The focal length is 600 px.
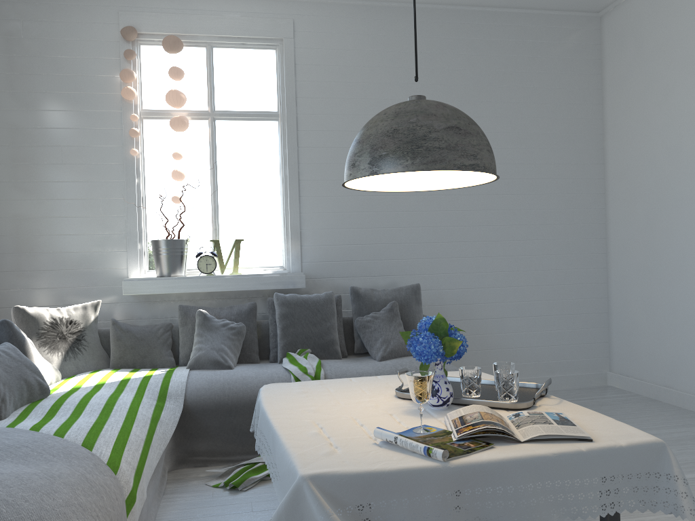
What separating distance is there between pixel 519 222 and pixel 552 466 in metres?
4.35

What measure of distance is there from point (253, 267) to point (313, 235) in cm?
62

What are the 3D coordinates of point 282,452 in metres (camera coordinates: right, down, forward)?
(-0.21, 0.58, 1.91)

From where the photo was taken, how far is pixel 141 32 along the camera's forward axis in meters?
5.14

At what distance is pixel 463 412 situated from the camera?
2.09m

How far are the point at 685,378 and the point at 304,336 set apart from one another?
3174 mm

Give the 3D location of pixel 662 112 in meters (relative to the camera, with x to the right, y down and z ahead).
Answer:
(2.69, -1.36, 5.15)

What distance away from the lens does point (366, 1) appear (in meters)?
5.49

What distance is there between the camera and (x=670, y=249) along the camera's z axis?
16.8 ft

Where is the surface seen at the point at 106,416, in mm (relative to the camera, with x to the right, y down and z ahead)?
(-1267, 764, 3161)

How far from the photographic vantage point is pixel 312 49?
5.42m

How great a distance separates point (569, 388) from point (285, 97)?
3.86m

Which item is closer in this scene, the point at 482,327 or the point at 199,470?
the point at 199,470

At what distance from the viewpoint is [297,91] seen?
5395 millimetres

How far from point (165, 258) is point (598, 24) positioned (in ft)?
15.5

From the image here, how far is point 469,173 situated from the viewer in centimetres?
250

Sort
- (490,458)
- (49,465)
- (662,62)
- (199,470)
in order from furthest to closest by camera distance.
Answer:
(662,62) > (199,470) > (49,465) > (490,458)

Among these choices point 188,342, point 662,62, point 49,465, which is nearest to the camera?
point 49,465

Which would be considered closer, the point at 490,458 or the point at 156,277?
the point at 490,458

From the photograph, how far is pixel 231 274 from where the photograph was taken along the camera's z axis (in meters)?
5.19

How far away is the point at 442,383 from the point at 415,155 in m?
0.87

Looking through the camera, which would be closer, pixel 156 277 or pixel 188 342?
pixel 188 342

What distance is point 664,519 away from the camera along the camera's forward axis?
2907 mm
